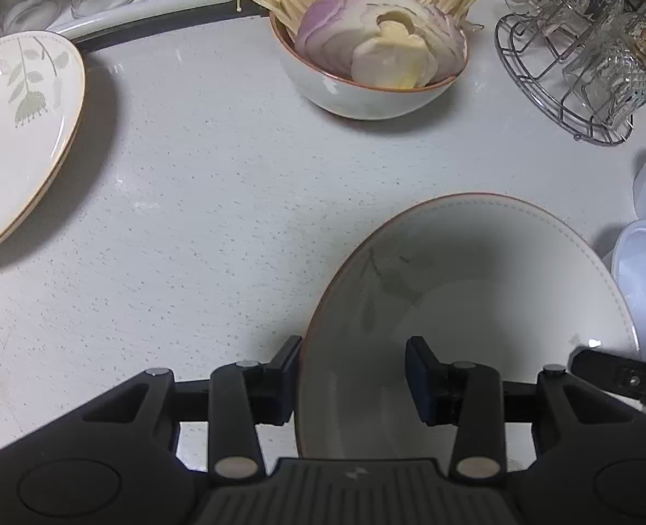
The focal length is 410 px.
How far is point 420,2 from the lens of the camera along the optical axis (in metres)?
0.170

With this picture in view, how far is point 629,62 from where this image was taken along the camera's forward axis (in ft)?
0.697

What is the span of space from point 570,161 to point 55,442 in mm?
353

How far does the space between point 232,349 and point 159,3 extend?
0.252 m

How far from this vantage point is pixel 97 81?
241 millimetres

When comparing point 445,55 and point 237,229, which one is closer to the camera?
point 445,55

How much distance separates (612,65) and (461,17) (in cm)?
13.0

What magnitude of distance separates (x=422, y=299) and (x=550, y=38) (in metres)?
0.329

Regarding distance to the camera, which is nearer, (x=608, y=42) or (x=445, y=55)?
(x=445, y=55)

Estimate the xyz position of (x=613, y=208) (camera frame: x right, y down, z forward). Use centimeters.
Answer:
(23.7, -4.3, 27.4)

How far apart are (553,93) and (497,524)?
13.96 inches

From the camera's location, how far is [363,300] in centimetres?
15.4

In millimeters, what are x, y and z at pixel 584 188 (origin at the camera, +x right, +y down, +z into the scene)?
(206, -58, 275)

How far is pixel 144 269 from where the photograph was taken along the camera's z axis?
0.683ft

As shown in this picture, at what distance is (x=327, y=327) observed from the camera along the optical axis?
0.143m

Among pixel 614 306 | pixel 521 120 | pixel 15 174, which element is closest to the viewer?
pixel 614 306

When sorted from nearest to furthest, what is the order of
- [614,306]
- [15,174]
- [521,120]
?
[614,306] → [15,174] → [521,120]

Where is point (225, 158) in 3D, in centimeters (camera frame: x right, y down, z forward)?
(-5.9, -6.2, 23.6)

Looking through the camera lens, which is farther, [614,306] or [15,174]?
[15,174]

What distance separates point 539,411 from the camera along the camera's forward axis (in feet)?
0.285

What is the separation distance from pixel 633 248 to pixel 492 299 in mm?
168

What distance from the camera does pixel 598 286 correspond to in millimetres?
173

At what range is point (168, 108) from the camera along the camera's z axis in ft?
0.792
